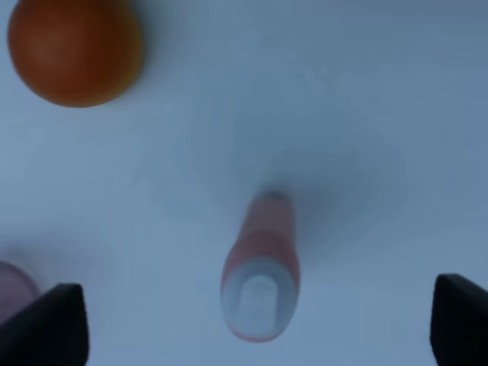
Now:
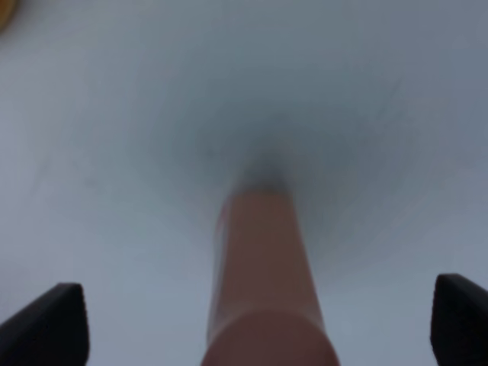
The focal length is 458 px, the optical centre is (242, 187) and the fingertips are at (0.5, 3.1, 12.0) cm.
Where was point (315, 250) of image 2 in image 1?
[306, 244]
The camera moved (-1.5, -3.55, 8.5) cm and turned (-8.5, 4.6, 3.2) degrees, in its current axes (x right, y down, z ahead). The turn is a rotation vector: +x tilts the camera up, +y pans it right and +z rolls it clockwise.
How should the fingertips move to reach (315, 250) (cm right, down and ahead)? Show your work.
In image 1: (306, 244)
Lens distortion: small
Without the rotation = (306, 244) rotated by (8.5, -4.6, -3.2) degrees = (270, 173)
Parallax in y = 173 − 250 = -77 px
Pixels from centre = 173 − 187 = -14 px
Depth = (focal length × move down − pixels from centre × move ahead) / parallax = (458 × (-3.55) − (-14) × 8.5) / (-77) = (-1625.9 − (-119)) / (-77) = -1506.9 / (-77) = 19.6 cm
Right of the camera = (x − centre x) × depth / focal length = (315 − 242) × 19.6 / 458 = 3.1 cm
Down from the camera = (y − centre y) × depth / focal length = (250 − 187) × 19.6 / 458 = 2.7 cm
Offset = (right, down, depth) − fingertips = (3.1, 2.7, 19.6) − (0.5, 3.1, 12.0) = (2.6, -0.4, 7.6) cm
Is that point where the fingertips would close? no
